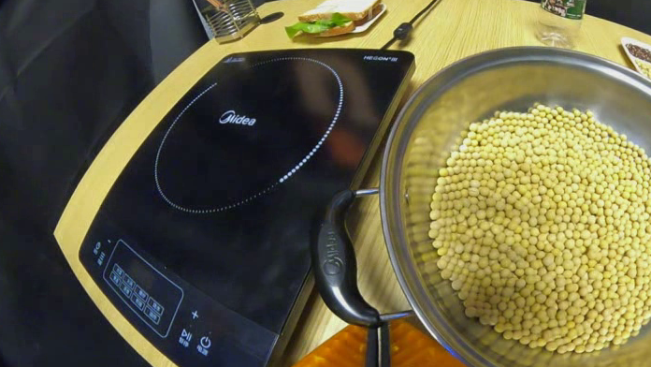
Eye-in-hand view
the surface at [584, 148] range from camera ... 18 centimeters
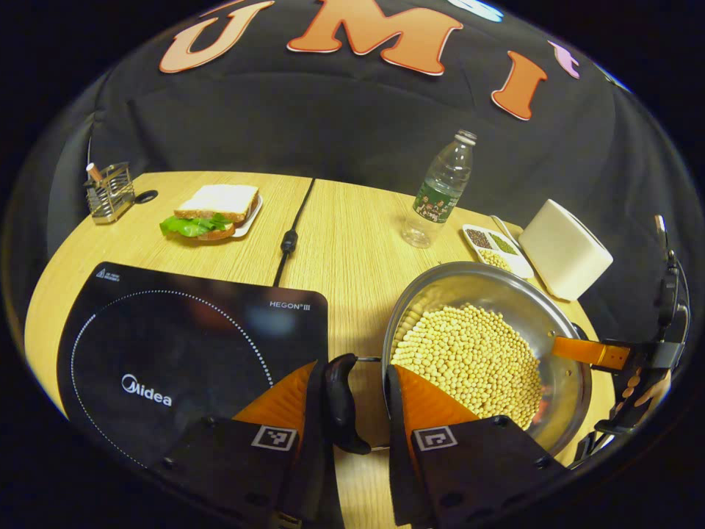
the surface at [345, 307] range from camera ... 24 centimeters
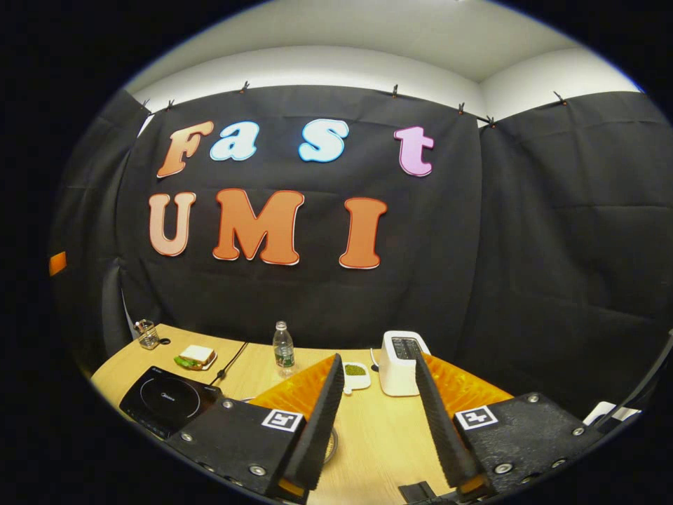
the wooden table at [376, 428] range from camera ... 36 centimeters
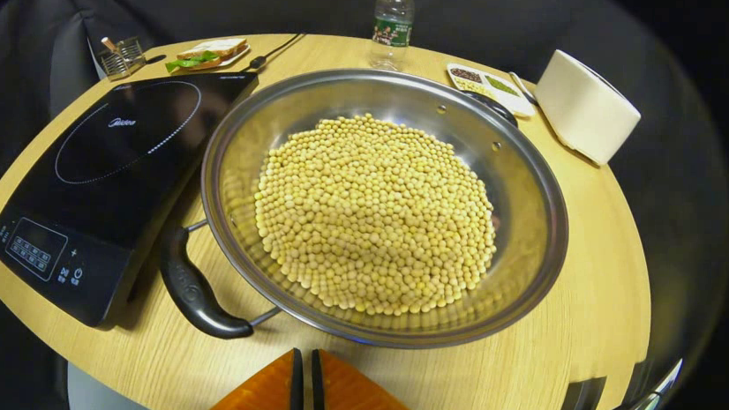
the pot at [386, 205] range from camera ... 24 centimeters
